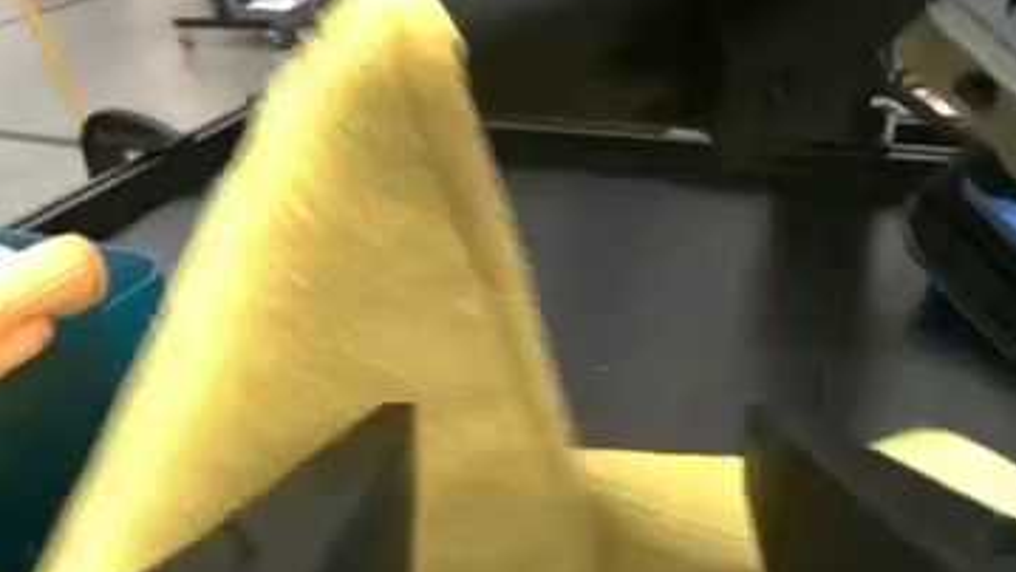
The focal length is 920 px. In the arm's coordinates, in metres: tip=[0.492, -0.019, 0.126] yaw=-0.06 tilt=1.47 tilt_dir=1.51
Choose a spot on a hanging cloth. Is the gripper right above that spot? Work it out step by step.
Hanging cloth: pixel (411, 338)
Where the gripper would land: below the picture
Error right in the picture ~ -0.020 m
Error up in the picture ~ 0.002 m
Picture right, in the arm's axes = (cos(yaw), sin(yaw)) = (cos(-0.06), sin(-0.06)) = (0.998, -0.060)
Picture up, in the arm's axes = (-sin(yaw), cos(yaw)) = (0.060, 0.998)
Move = error right * picture right + error up * picture up = -0.020 * (0.998, -0.060) + 0.002 * (0.060, 0.998) = (-0.020, 0.003) m
Target = tip + move = (0.492, -0.019) + (-0.020, 0.003) = (0.472, -0.016) m
Length of the move = sqrt((-0.020)**2 + 0.003**2) = 0.02022 m
Lined up (within 0.02 m)? 0.02022 >= 0.02, so no
